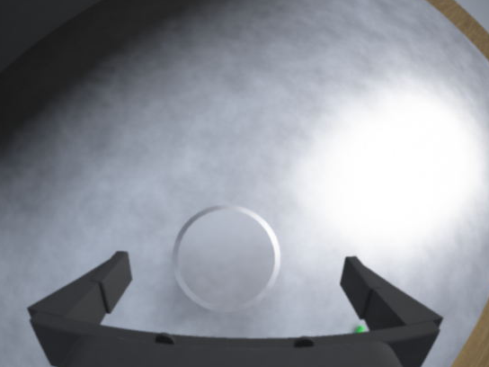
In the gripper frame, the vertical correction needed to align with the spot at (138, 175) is 1.2 cm up.
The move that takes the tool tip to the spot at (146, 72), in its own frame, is 12.6 cm left, 14.6 cm up and 26.4 cm forward.
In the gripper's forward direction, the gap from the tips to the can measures 3.7 cm.
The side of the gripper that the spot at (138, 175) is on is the left.
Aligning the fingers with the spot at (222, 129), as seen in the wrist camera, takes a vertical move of 6.0 cm up.
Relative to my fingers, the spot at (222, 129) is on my left.
